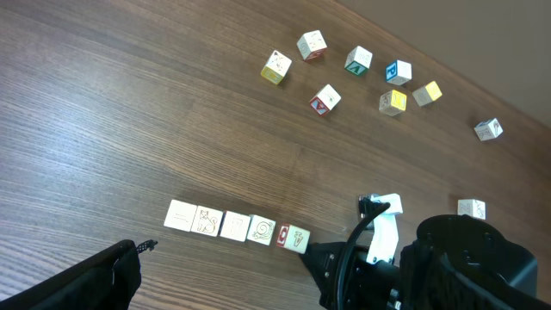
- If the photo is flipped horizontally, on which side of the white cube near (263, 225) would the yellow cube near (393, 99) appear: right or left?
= left
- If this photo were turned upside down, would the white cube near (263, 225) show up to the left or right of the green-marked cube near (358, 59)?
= right
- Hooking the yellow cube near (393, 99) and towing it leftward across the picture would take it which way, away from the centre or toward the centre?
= toward the centre
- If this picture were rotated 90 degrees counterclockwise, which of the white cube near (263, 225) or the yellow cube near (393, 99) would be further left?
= the yellow cube
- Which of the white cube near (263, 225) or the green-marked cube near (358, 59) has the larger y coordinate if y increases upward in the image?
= the green-marked cube
